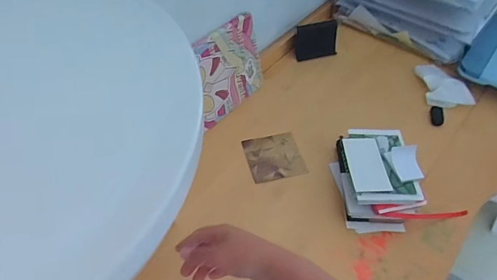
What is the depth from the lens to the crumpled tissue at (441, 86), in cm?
80.6
